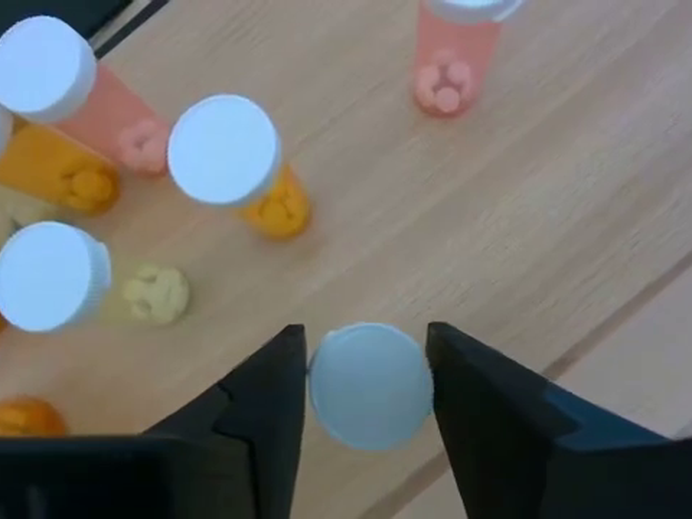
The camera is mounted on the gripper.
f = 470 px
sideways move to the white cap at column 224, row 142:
1.3 inches to the left
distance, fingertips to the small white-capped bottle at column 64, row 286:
2.8 inches
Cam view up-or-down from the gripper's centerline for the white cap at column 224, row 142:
up
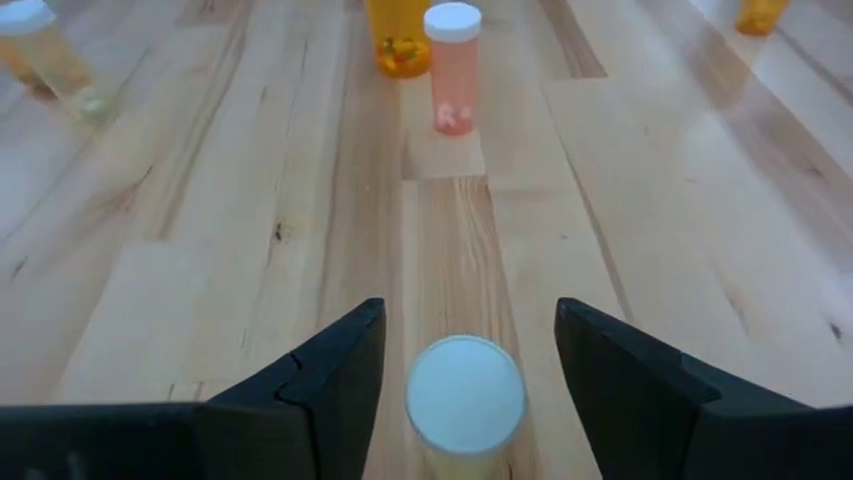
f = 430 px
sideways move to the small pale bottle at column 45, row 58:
8.7 inches to the left
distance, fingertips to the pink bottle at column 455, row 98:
5.9 inches
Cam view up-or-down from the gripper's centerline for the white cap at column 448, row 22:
up
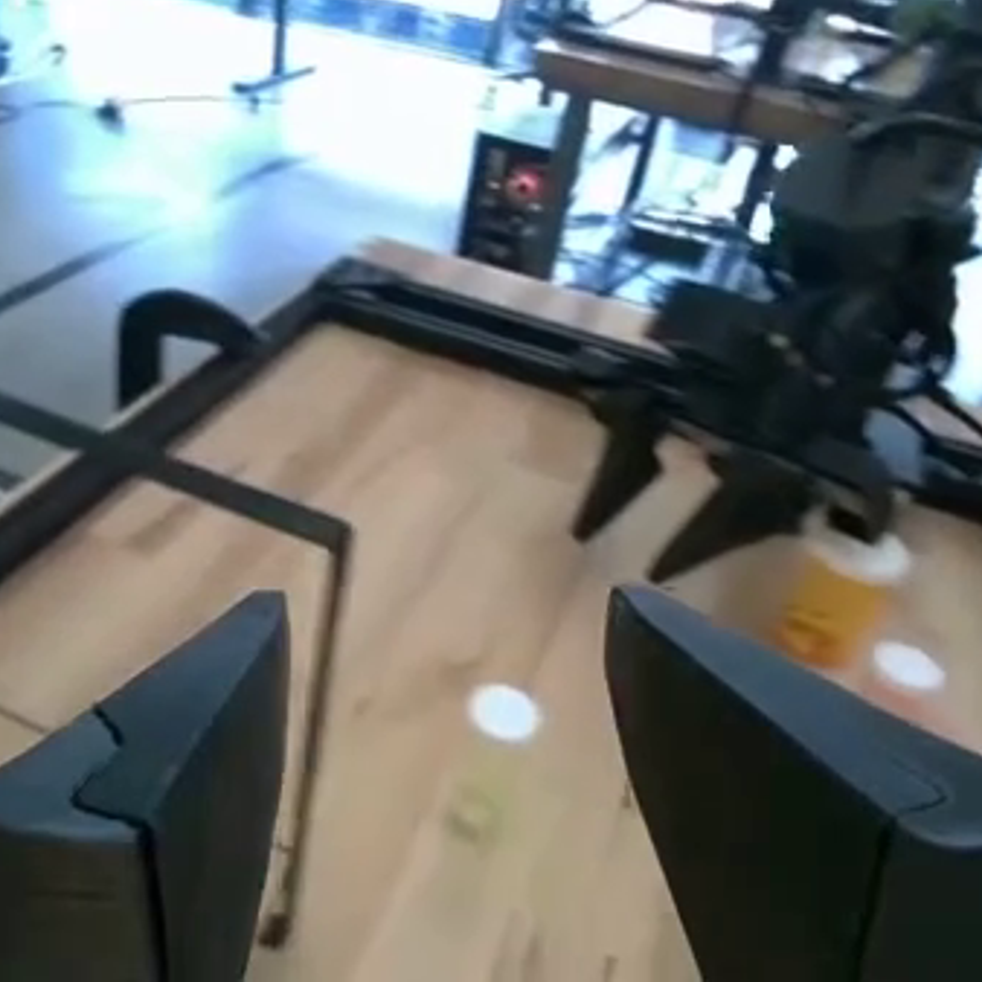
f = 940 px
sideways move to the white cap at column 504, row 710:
1.6 inches to the right
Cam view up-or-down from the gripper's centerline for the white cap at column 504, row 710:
down
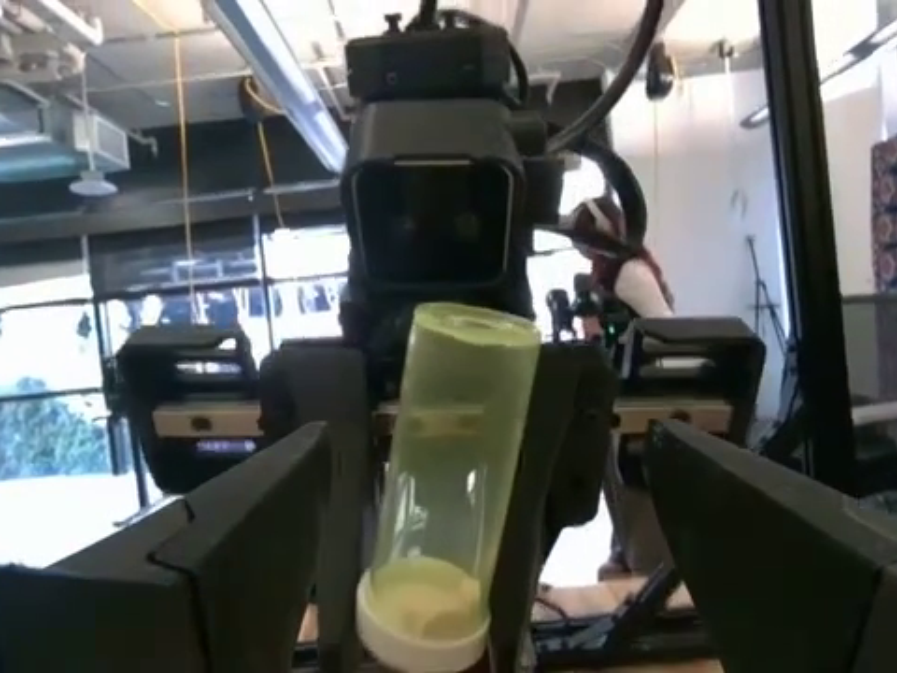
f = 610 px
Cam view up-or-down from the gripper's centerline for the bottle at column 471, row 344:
up
